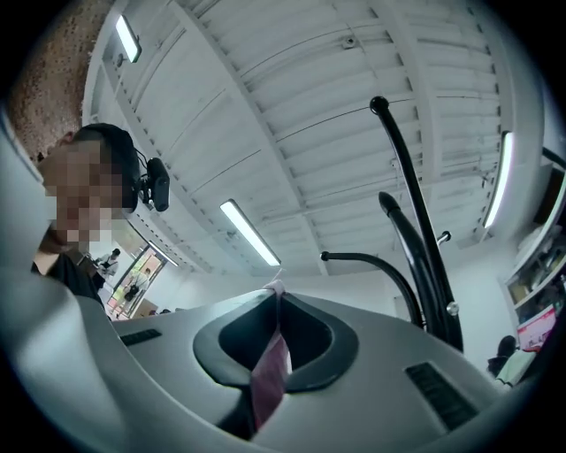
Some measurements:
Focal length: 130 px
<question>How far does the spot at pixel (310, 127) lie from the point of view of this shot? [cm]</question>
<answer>I'd say 103.9 cm.</answer>
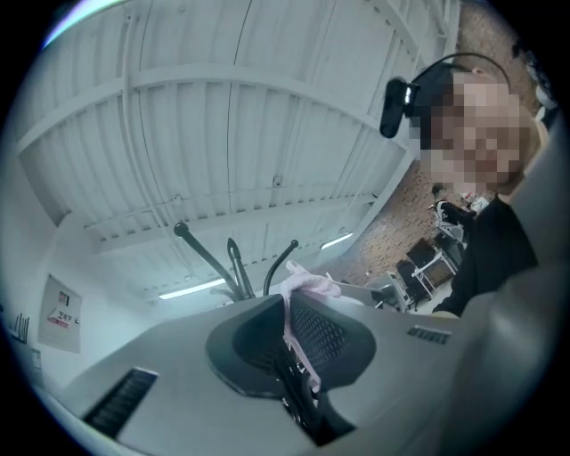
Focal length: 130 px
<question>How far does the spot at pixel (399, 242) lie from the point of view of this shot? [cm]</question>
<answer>I'd say 259.8 cm.</answer>
